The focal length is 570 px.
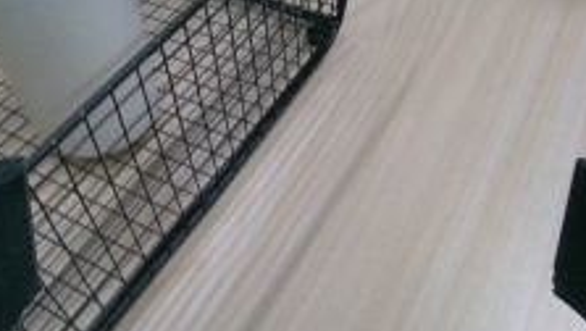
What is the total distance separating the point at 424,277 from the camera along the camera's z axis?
0.817ft

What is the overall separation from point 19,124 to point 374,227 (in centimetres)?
19.9

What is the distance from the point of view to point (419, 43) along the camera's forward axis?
13.72 inches

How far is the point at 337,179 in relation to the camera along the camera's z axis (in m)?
0.283

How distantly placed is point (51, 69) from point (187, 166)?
0.085 meters

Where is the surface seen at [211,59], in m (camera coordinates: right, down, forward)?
(-0.050, -0.064, 0.338)

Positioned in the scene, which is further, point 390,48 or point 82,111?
point 390,48

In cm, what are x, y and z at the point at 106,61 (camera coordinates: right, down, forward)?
(-8.0, -4.4, 23.6)

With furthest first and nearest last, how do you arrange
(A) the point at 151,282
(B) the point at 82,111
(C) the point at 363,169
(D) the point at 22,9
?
(C) the point at 363,169 → (A) the point at 151,282 → (D) the point at 22,9 → (B) the point at 82,111

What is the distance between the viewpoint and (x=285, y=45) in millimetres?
342

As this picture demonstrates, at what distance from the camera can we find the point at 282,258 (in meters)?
0.254

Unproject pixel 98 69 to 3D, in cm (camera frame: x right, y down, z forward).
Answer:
(-8.3, -4.1, 23.5)

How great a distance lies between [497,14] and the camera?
1.201ft

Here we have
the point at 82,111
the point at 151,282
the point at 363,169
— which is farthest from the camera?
the point at 363,169

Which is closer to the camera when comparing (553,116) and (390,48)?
(553,116)

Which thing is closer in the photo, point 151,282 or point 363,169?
point 151,282

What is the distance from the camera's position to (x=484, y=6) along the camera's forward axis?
372 millimetres

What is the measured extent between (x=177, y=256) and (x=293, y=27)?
17.1 centimetres

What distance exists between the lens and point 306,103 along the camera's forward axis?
317mm

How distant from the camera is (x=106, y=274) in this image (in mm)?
248

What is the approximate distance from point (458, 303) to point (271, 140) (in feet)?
0.392

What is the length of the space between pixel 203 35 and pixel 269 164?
112mm

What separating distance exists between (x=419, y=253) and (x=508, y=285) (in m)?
0.037
